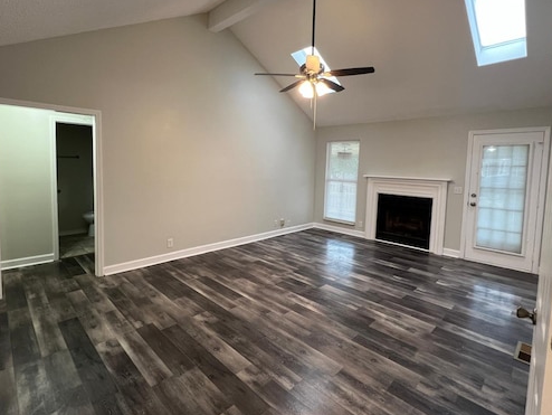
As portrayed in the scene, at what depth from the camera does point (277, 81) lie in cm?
534

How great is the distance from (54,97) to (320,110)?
4.48 m

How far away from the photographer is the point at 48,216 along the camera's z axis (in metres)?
3.97

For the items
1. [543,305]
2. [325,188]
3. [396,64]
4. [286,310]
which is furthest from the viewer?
[325,188]

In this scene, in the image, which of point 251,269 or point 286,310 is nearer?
point 286,310

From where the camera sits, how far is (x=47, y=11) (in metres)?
2.02

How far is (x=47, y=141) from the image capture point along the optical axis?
3.79m

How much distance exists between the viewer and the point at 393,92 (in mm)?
4681

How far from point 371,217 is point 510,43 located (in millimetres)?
3350

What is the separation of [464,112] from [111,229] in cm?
552

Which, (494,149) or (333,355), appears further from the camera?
(494,149)

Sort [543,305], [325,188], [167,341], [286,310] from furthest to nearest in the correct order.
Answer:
[325,188] → [286,310] → [167,341] → [543,305]

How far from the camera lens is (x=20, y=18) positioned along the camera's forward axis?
1987 millimetres

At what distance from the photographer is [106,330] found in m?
2.55

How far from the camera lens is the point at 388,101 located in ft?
16.2

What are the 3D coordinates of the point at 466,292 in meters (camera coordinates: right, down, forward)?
(2.25, 0.99, 3.70)

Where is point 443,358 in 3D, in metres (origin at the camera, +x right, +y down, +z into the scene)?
(1.29, 1.16, 2.45)

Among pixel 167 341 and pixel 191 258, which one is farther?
pixel 191 258

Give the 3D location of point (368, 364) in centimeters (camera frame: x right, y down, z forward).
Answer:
(68, 116, 233)

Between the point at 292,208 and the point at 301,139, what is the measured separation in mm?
1497

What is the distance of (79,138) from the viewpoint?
5262 mm

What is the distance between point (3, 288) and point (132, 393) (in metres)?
2.54

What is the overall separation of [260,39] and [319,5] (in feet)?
4.14
